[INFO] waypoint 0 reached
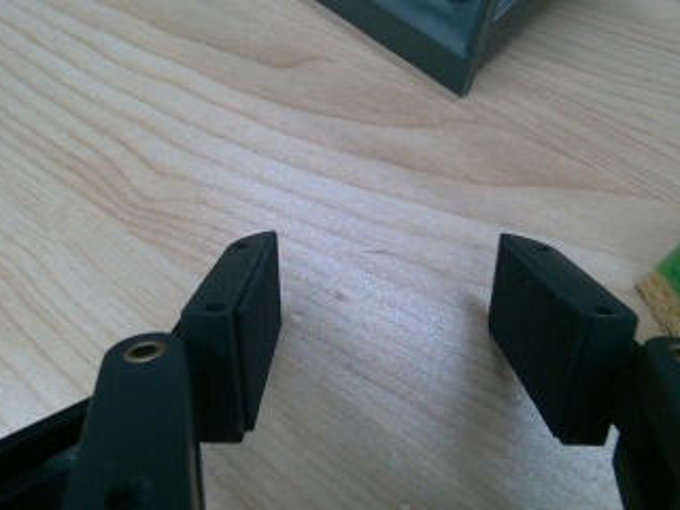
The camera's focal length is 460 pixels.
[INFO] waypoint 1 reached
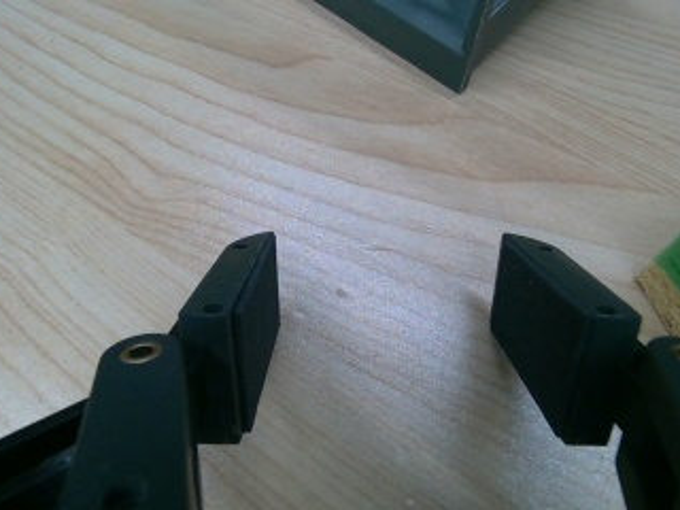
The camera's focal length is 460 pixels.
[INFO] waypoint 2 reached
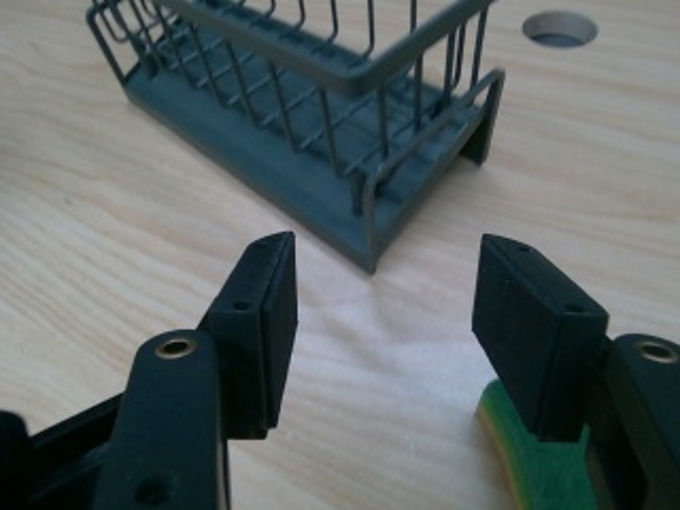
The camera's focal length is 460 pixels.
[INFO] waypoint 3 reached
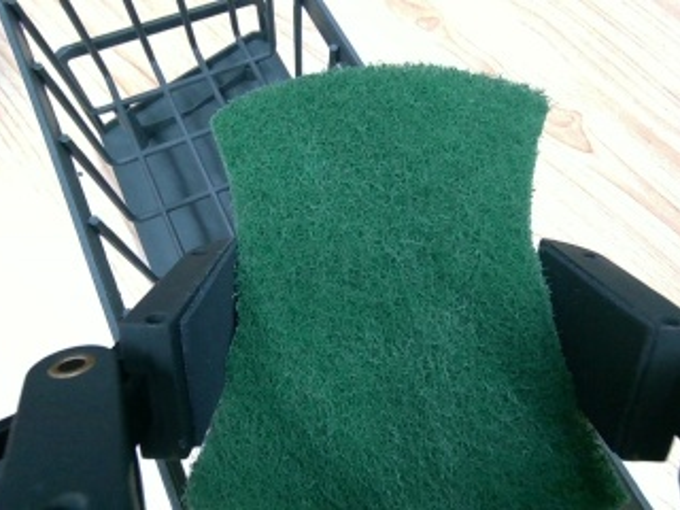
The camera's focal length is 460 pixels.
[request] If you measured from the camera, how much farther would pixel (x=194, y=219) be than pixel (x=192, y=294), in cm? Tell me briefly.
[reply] It's 13.1 cm deeper.
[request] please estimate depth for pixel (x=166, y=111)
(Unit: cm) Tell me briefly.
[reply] Somewhere near 22.0 cm.
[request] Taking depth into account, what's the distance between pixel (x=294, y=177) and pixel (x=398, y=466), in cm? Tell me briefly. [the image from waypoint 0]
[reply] Estimated: 7.8 cm.
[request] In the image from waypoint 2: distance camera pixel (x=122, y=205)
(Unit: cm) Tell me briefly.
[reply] About 26.5 cm from the camera.
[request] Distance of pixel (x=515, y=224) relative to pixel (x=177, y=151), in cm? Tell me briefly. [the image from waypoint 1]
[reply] The distance is about 9.7 cm.
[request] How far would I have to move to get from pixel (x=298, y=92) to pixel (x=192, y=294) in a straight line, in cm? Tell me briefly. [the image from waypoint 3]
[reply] Best guess: 5.0 cm.
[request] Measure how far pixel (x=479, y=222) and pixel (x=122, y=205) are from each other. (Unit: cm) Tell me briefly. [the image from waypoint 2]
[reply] Straight line: 19.7 cm.
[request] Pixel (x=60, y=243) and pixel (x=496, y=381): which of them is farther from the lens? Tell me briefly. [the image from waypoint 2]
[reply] Pixel (x=60, y=243) is further away.
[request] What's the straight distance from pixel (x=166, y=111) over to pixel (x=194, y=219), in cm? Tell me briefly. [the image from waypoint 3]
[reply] Looks like 5.7 cm.
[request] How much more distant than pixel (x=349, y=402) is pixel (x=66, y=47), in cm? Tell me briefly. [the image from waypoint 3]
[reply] Pixel (x=66, y=47) is farther by 10.5 cm.
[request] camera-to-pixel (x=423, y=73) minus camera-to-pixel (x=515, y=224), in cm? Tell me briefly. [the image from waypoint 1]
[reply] Pixel (x=423, y=73) is farther by 2.9 cm.
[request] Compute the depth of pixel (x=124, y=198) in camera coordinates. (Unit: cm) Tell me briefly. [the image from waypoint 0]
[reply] It's 12.7 cm away.
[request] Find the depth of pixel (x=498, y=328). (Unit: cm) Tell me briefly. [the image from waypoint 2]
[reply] Estimated at 9.4 cm.
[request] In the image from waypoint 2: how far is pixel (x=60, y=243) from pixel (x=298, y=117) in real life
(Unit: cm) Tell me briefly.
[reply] The distance is about 14.7 cm.
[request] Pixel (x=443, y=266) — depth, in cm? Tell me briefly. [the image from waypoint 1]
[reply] About 11.5 cm from the camera.
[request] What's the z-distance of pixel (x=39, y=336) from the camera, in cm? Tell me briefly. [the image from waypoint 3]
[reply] 20.4 cm.
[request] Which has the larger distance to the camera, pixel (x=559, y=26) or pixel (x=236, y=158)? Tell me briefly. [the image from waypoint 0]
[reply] It's pixel (x=559, y=26).
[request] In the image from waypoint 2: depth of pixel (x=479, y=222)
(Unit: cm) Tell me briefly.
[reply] About 22.7 cm from the camera.
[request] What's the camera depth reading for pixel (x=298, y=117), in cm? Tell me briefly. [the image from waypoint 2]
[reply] 25.4 cm, roughly.
